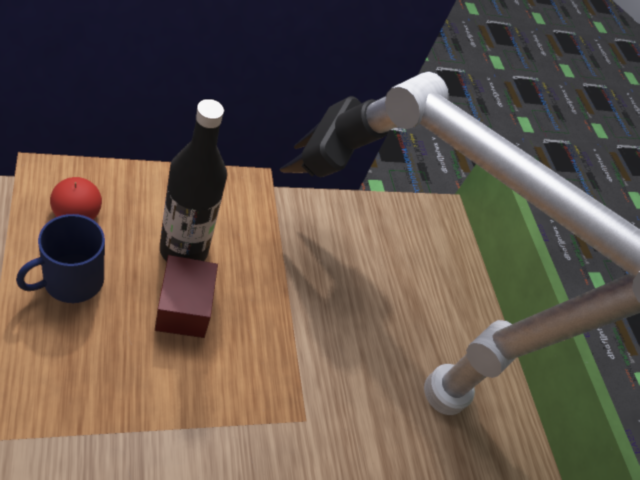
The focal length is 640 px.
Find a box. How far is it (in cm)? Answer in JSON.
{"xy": [186, 297], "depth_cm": 87.5}
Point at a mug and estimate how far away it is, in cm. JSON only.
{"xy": [68, 248], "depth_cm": 91.8}
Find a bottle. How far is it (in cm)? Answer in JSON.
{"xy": [194, 189], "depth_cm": 82.5}
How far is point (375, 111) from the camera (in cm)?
81.3
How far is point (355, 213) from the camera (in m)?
1.133
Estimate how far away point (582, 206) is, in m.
0.656
